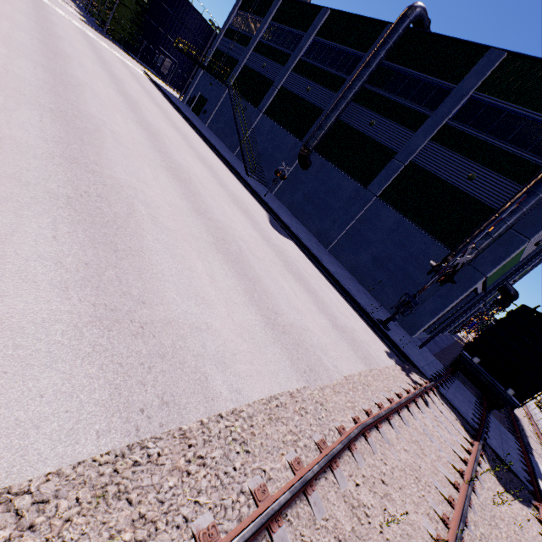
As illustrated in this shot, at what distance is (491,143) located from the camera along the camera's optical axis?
49.5 ft

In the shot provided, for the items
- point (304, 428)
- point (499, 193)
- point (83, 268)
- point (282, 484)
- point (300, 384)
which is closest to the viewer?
point (282, 484)

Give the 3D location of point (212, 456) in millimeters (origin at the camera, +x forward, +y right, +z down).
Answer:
(3223, -690, 2211)

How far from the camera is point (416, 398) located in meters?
8.63

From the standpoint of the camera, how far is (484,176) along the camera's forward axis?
15016 millimetres

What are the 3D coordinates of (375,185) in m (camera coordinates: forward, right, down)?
(18.55, 7.16, -5.88)

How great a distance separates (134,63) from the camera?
37.4 m

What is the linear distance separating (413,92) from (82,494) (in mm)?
24041

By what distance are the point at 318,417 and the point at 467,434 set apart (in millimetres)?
8015

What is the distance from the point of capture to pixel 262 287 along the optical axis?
816 cm

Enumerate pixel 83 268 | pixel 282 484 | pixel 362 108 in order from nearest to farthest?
1. pixel 282 484
2. pixel 83 268
3. pixel 362 108

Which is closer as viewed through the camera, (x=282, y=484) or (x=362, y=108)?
(x=282, y=484)

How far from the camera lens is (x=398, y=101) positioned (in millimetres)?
18781

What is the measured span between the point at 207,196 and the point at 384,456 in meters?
10.5

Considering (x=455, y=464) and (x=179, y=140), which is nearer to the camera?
(x=455, y=464)

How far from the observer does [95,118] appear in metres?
9.99

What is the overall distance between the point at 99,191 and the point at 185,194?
392 cm

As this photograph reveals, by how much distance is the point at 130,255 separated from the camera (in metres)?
5.27

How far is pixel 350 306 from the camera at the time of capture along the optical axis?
13055 millimetres

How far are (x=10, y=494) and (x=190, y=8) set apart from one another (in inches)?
2507

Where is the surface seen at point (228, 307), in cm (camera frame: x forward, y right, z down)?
(608, -96, 83)

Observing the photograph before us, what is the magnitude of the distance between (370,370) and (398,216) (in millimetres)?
12199

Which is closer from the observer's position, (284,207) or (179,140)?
(179,140)
